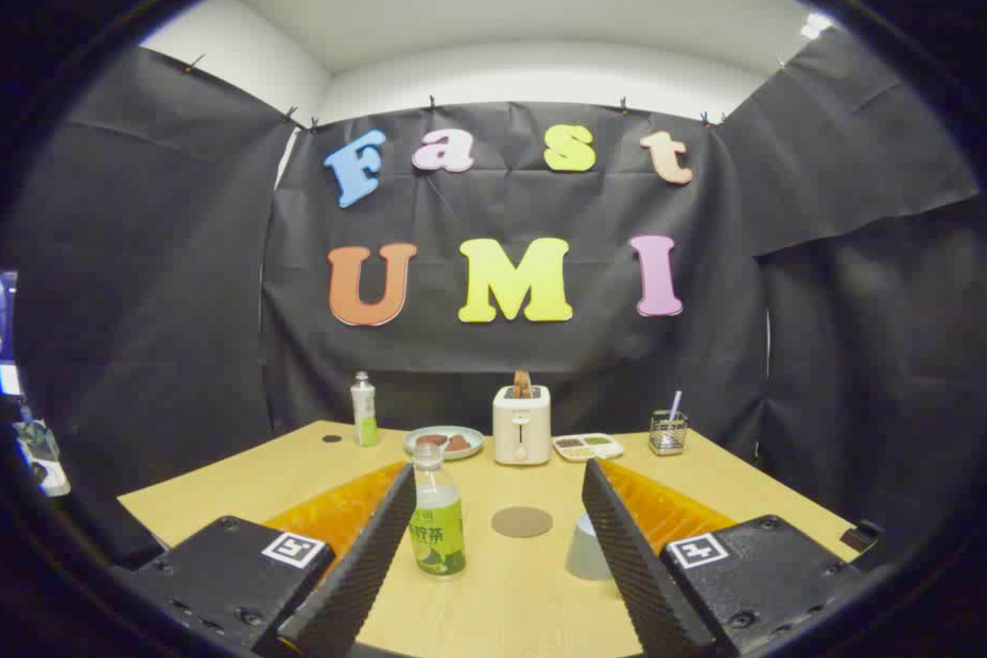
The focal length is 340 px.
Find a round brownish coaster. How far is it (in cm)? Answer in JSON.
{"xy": [521, 521], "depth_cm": 44.9}
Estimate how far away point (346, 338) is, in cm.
102.7
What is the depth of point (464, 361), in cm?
102.2
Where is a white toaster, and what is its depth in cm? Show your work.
Pixel: (521, 415)
Opposite edges: (492, 425), (550, 425)
Size in pixels = 550 - 492 = 58 px
True size: about 12.2 cm
Depth = focal length * true size / size in pixels = 340 * 12.2 / 58 = 71.5 cm
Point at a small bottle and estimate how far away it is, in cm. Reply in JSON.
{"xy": [436, 521], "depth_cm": 29.0}
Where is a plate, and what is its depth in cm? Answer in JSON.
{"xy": [469, 433], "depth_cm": 88.3}
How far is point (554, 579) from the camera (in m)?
0.295
